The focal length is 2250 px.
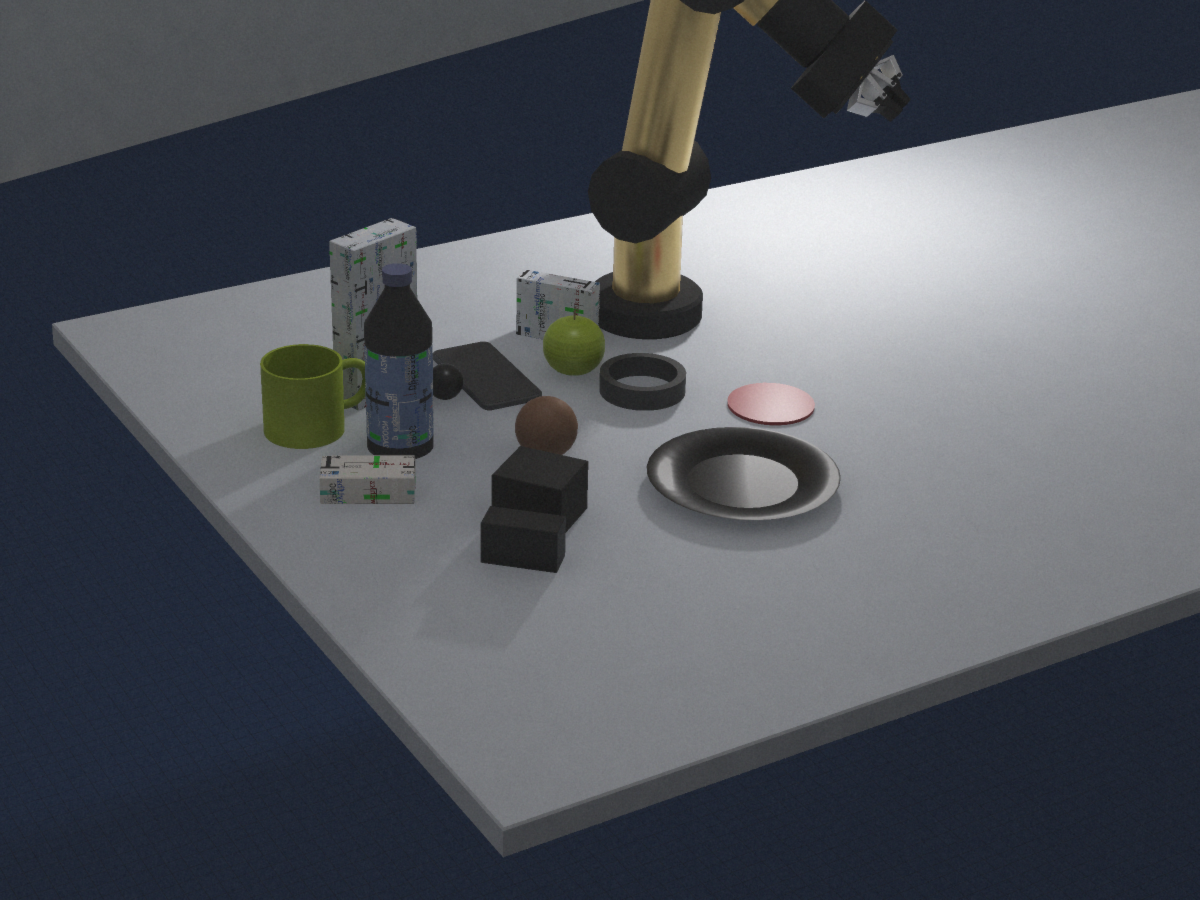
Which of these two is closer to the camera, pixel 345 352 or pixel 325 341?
pixel 345 352

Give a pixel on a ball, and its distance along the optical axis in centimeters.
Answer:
[546,425], 230.7 centimeters

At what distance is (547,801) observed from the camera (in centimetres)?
183.1

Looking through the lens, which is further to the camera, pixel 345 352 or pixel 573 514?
pixel 345 352

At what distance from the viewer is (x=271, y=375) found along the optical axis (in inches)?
91.54

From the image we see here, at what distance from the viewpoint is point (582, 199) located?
551.4 centimetres

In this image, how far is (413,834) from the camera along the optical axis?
3.298m

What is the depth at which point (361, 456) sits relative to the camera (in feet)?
7.481

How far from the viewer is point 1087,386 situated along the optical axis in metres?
2.531

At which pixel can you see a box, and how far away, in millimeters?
(367,480), 2242 millimeters

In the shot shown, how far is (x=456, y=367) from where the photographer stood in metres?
2.516

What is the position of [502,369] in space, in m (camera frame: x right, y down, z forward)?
(-0.109, -0.090, 2.514)

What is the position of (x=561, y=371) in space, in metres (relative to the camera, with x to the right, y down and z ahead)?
(-0.043, -0.087, 2.505)

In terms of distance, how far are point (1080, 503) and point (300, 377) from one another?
828 mm

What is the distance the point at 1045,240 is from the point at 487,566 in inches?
42.64

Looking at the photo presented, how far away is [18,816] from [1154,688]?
1807mm

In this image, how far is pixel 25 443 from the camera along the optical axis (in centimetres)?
433.4

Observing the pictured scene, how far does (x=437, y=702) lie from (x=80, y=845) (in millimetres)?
1484

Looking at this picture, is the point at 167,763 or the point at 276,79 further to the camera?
the point at 276,79
